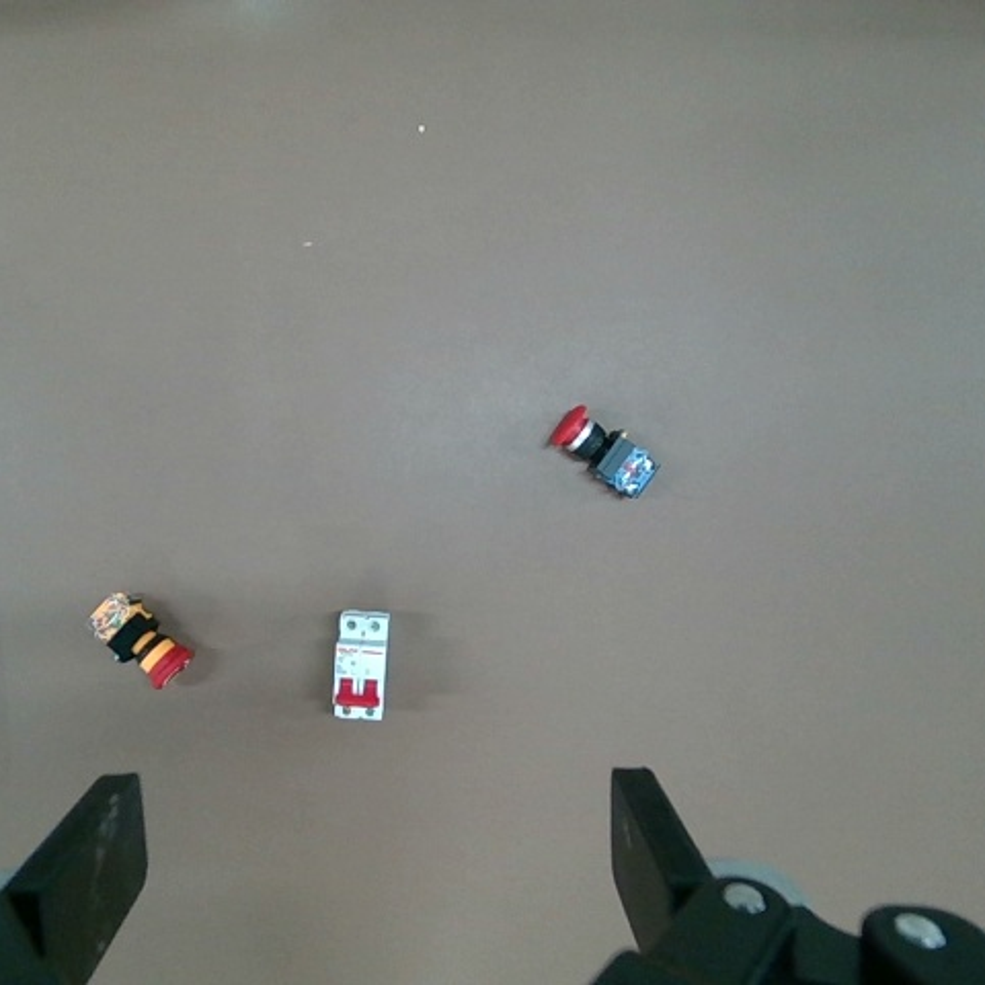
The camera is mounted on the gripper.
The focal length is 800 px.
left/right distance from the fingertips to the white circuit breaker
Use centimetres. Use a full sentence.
Measured left/right from the fingertips, the white circuit breaker sits 3.5 centimeters left.

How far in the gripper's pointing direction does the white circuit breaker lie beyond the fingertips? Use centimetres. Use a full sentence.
The white circuit breaker lies ahead of the gripper tips, along the gripper axis, by 39.4 centimeters.

